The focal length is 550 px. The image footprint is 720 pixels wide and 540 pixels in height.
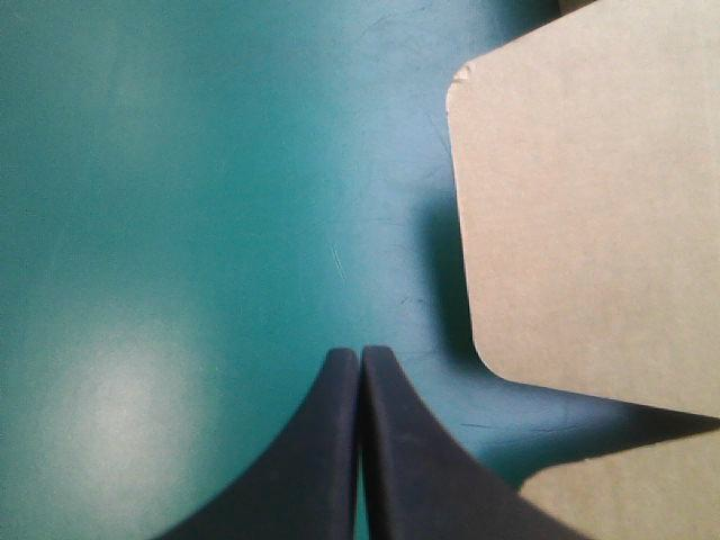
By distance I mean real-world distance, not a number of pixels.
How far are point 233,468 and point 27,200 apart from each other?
0.552 feet

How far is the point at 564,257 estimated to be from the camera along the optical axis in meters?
0.19

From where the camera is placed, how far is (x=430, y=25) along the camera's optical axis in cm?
30.6

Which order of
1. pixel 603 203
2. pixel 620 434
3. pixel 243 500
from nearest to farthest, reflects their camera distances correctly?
pixel 243 500 → pixel 603 203 → pixel 620 434

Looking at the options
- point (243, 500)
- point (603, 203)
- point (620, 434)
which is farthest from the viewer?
point (620, 434)

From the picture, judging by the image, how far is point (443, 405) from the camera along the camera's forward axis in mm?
265

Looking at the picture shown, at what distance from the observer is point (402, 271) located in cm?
27.8

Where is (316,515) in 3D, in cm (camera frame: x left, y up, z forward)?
(0.4, -3.0, 6.2)

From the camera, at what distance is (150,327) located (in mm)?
271

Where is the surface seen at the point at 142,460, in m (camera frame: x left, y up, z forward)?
(0.098, -0.101, 0.260)

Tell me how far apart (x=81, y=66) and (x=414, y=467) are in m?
0.30

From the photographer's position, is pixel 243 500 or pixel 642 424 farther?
pixel 642 424

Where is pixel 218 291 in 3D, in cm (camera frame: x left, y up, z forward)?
(6.7, -2.4, 27.5)

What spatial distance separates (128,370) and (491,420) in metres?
0.17

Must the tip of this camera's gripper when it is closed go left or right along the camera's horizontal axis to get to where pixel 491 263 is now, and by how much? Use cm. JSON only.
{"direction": "right", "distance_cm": 5.0}

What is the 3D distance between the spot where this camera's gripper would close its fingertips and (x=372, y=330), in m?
0.15

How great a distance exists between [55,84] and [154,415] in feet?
0.59

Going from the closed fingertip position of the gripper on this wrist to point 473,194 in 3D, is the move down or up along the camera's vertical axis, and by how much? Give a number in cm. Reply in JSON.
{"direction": "up", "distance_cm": 5.0}

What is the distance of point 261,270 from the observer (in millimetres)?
277

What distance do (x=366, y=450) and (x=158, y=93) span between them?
251 mm

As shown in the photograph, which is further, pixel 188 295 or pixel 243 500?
pixel 188 295

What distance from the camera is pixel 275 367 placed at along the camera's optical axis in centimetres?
26.8

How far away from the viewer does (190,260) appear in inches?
10.94

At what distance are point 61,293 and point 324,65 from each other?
0.18m

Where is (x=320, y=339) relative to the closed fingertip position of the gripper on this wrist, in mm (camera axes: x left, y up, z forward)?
(19, -16, 151)

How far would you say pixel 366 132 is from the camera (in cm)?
29.3
